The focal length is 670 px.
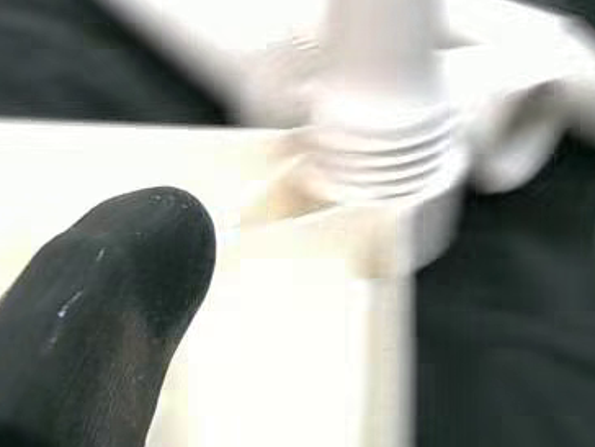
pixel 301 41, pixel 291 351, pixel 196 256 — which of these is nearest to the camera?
pixel 196 256

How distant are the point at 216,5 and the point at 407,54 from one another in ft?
0.43

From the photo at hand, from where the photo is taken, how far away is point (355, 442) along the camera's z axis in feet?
0.47

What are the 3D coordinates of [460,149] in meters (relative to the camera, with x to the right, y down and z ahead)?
(0.052, -0.023, 0.206)

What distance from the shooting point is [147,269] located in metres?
0.08

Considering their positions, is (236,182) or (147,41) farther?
(147,41)

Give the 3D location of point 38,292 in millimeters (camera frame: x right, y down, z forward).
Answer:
(-25, 7, 68)

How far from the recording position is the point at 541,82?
8.63 inches

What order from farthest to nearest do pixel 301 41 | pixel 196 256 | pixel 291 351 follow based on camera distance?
pixel 301 41
pixel 291 351
pixel 196 256

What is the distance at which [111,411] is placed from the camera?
0.239 feet

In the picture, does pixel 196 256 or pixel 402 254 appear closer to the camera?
pixel 196 256

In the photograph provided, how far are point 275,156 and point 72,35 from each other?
0.509ft

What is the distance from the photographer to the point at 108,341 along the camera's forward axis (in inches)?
2.78

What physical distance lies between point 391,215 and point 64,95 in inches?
5.84

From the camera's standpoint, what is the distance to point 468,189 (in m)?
0.23

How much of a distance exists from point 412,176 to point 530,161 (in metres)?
0.06

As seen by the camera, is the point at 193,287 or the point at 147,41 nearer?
the point at 193,287

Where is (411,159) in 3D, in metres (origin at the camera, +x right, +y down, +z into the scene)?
(0.033, -0.019, 0.191)

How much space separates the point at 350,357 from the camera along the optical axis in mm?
162

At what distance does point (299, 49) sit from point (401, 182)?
71mm

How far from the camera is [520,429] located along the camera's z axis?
0.16 m

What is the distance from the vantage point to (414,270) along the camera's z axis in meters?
0.20
